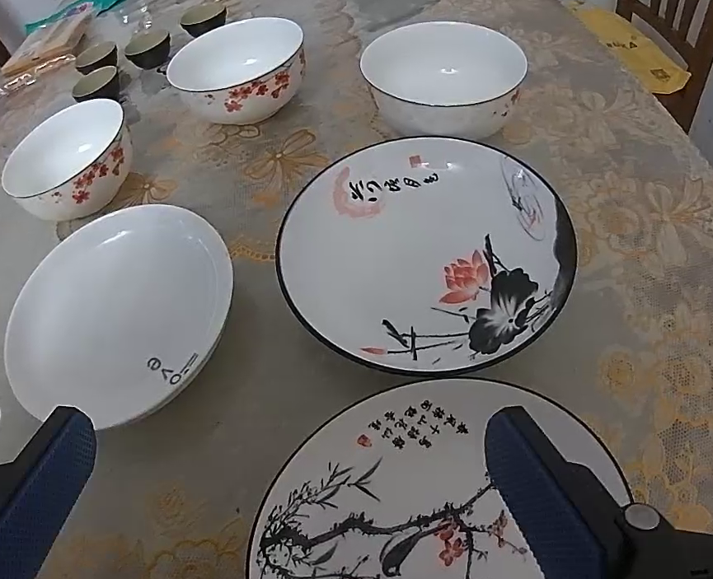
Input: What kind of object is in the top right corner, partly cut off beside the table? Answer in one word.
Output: Chair
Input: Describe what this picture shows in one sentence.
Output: Several white plates and bowls, some with painted designs, sit on a patterned tablecloth with small dark cups behind them, while two dark gripper fingers reach in from the bottom.
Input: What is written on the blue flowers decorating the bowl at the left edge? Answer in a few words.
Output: The flowers are red, with no visible writing.
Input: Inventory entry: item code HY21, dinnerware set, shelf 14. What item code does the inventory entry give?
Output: The item code is HY21.
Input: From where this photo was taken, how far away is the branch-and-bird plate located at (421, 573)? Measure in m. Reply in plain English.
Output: 0.212 m from the camera.
